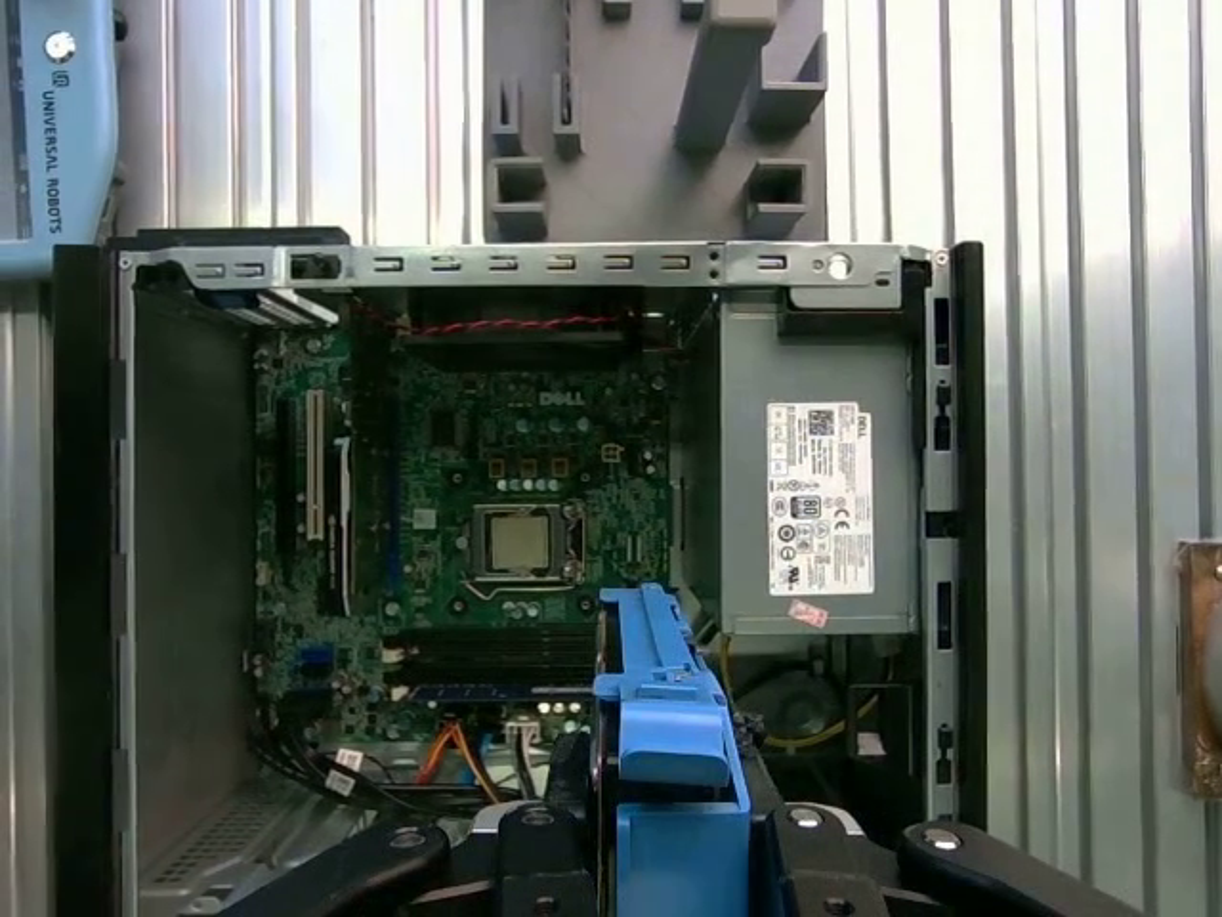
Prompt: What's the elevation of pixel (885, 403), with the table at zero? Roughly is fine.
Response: Approximately 16 centimeters.

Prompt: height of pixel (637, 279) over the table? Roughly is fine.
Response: Approximately 17 centimeters.

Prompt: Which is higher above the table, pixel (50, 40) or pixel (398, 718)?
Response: Pixel (50, 40).

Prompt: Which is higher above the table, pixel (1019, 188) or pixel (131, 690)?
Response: Pixel (131, 690).

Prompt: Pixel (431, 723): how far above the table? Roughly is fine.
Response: Approximately 2 centimeters.

